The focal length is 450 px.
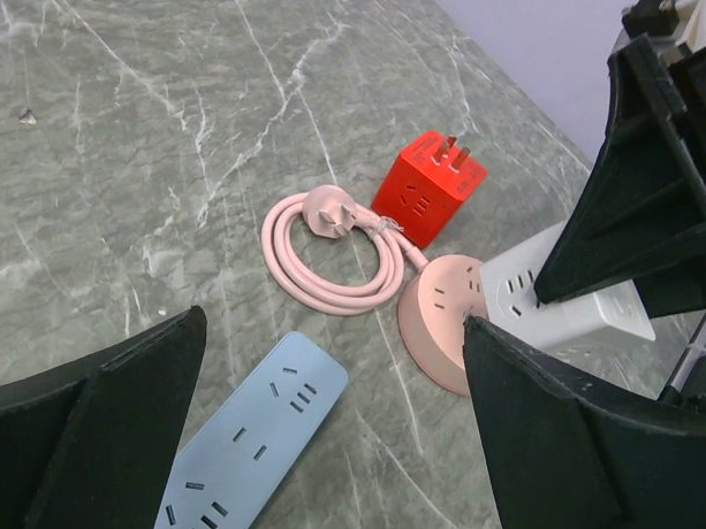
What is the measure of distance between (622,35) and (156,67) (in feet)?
1.084

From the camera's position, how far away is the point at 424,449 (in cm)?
27.4

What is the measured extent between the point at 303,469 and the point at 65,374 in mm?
174

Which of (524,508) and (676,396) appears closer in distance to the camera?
(524,508)

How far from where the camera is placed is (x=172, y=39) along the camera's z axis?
386 millimetres

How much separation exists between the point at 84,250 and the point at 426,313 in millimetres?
209

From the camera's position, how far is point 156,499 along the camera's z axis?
113mm

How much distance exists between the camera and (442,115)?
0.507m

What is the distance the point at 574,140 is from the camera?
63.9cm

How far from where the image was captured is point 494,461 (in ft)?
0.377

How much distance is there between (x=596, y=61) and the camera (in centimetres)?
59.2

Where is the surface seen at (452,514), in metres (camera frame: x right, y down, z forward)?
(0.057, 0.145, 0.258)

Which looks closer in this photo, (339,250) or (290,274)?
(290,274)

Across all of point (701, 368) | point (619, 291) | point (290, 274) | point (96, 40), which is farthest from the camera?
point (701, 368)

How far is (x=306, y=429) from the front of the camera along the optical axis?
223mm

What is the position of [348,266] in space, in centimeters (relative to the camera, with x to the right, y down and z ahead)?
(-0.3, 0.1, 32.8)

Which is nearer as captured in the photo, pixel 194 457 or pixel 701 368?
pixel 194 457

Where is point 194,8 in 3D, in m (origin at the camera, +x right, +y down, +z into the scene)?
(-0.150, -0.242, 0.424)

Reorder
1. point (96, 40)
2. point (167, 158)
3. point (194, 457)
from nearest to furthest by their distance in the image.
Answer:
1. point (194, 457)
2. point (167, 158)
3. point (96, 40)

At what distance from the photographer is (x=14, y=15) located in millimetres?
327

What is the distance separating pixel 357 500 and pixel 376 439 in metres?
0.035

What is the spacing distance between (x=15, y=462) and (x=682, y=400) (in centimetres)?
48.1

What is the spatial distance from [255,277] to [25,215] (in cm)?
13.2
